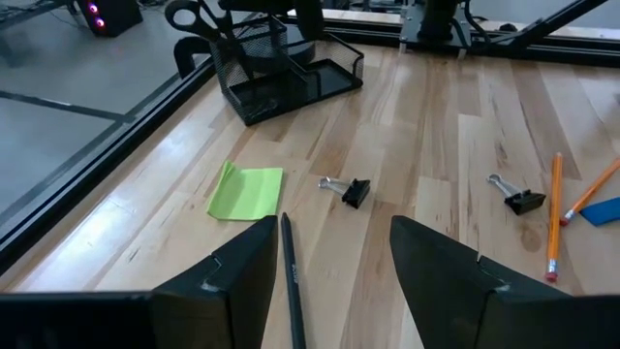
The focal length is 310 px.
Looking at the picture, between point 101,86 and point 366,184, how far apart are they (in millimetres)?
2727

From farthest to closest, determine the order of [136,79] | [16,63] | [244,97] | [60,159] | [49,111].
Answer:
[16,63], [136,79], [49,111], [60,159], [244,97]

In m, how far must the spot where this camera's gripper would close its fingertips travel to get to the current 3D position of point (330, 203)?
0.236

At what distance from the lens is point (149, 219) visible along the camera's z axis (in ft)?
1.106

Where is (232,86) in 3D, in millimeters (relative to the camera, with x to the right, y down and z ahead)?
(-119, -136, 473)

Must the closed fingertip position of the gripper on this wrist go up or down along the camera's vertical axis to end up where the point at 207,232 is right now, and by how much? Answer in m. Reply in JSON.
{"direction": "down", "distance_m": 0.038}

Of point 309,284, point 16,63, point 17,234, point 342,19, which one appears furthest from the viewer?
point 16,63

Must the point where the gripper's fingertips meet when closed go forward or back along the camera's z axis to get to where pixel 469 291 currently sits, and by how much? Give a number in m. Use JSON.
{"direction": "back", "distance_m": 0.046}

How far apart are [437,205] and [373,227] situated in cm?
7.8

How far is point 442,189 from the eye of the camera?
1.158ft

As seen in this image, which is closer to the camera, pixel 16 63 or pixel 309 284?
pixel 309 284

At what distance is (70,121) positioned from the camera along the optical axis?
208.1 cm

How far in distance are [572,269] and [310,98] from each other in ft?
1.212

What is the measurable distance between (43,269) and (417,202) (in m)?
0.381

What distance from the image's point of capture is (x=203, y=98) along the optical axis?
508 millimetres

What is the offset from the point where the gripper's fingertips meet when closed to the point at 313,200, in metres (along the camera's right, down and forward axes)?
(-0.009, 0.007, 0.240)

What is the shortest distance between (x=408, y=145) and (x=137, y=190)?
13.34 inches

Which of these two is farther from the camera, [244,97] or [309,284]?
[244,97]

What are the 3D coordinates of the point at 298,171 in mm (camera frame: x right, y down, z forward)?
(-16, -7, 383)

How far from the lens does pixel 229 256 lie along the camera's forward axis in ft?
0.243

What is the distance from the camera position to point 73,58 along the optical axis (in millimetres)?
2766

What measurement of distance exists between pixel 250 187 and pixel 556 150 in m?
0.383

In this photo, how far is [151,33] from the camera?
3.106 meters

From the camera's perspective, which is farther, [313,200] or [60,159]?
[60,159]

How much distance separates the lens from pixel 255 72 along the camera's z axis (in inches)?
19.09

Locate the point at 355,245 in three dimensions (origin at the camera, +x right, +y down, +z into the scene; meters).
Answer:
(0.042, 0.067, 0.306)

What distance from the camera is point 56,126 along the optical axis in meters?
2.048
